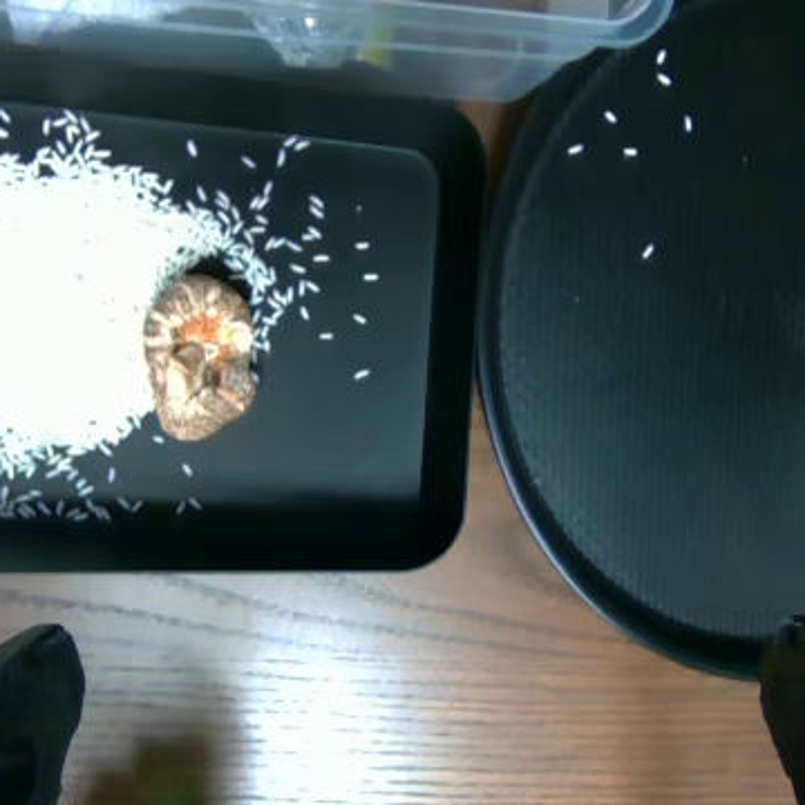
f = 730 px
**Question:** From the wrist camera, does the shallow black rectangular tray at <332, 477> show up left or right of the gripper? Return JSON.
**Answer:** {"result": "left"}

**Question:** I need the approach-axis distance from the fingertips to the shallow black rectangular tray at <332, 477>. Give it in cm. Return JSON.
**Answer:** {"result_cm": 20.4}

